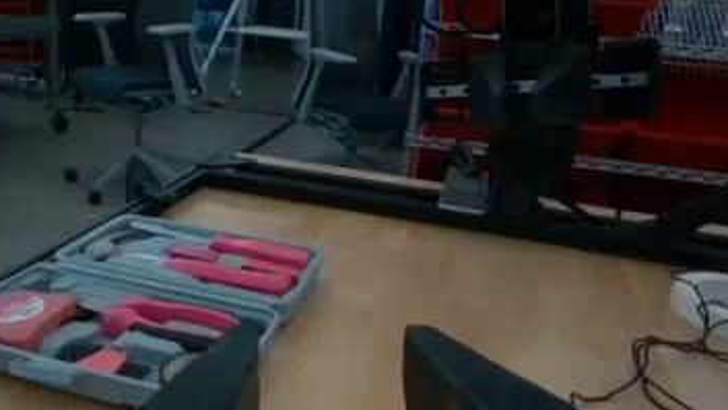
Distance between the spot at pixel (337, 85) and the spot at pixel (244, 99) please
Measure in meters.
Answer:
1.608 m.
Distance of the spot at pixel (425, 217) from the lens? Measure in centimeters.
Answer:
77.3 cm.
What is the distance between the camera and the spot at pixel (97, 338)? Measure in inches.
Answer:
16.4 in.
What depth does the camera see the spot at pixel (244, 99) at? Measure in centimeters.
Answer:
483.5 cm.
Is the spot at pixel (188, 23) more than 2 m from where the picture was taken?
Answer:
Yes.
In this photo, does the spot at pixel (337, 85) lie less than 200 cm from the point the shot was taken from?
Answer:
No.
